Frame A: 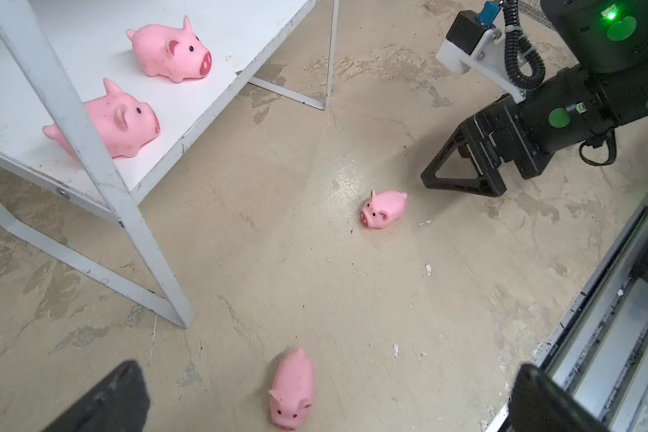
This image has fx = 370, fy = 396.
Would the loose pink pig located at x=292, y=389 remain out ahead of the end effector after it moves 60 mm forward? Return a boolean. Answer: True
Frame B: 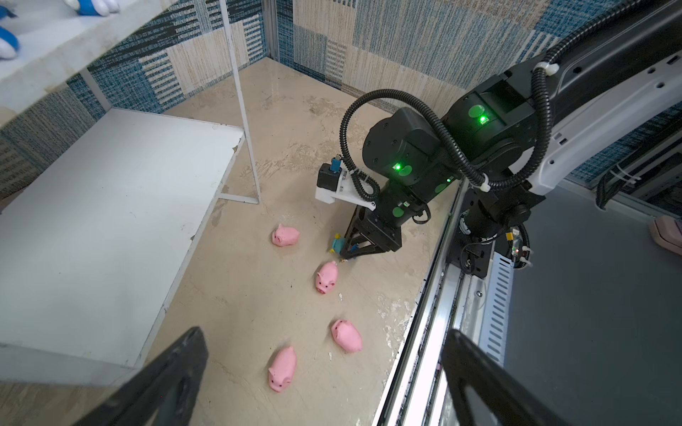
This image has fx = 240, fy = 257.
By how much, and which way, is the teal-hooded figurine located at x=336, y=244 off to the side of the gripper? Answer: Right by 20 mm.
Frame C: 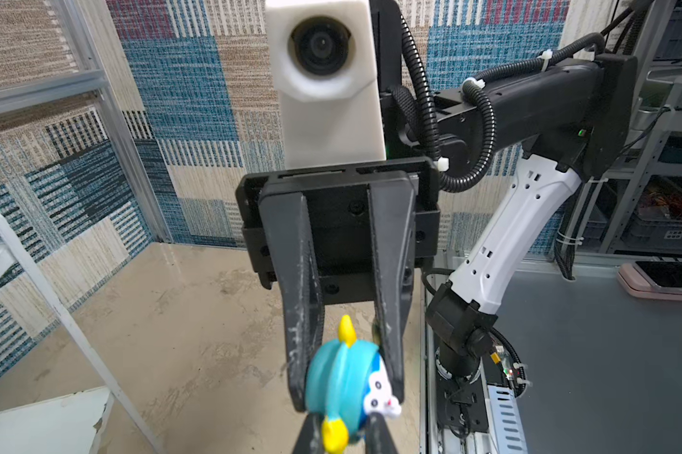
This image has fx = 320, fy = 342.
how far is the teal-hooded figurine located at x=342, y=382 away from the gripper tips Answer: 16 mm.
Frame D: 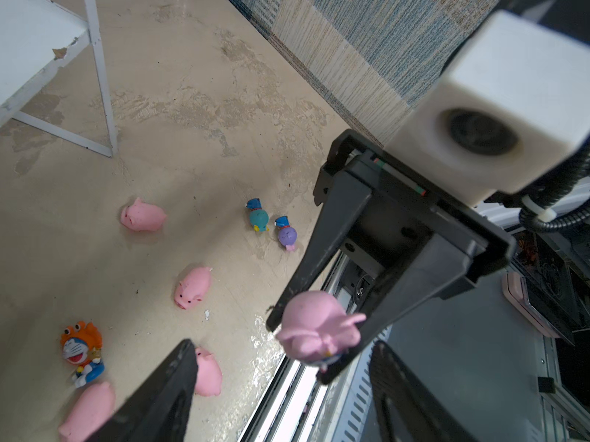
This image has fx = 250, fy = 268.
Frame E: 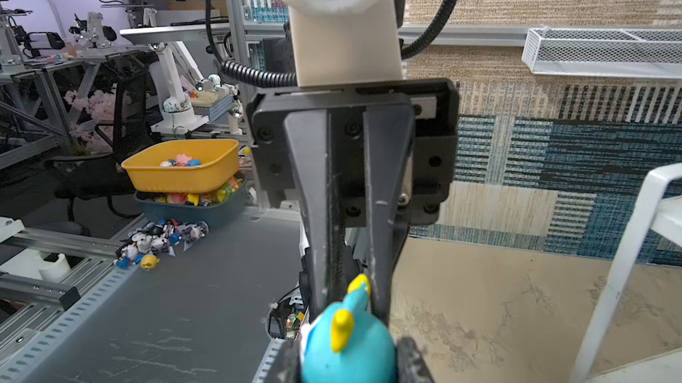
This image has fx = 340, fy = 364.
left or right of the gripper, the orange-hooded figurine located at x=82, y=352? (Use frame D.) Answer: Left.
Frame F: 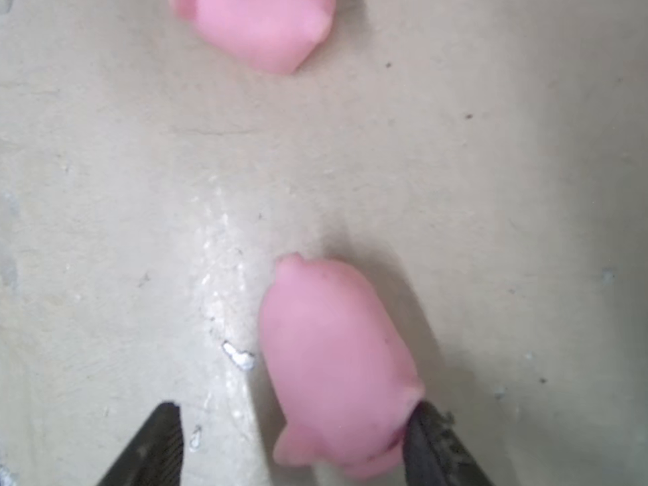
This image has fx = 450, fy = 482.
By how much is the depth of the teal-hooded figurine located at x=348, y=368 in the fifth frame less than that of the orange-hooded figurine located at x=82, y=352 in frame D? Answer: 146 mm.
